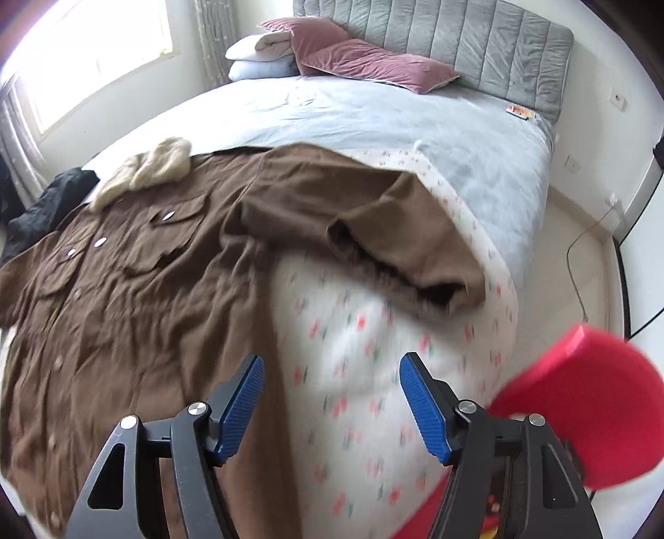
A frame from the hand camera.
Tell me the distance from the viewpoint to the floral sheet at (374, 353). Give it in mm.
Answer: 214
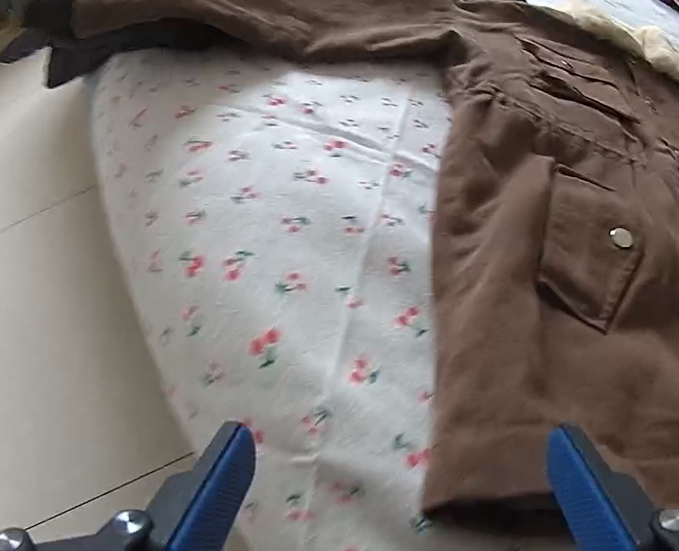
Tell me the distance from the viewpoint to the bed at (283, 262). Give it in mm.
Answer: 251
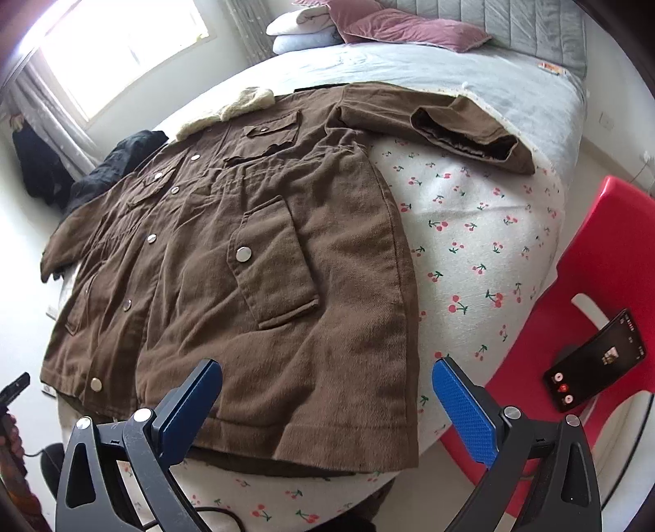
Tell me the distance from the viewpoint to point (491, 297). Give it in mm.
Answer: 169
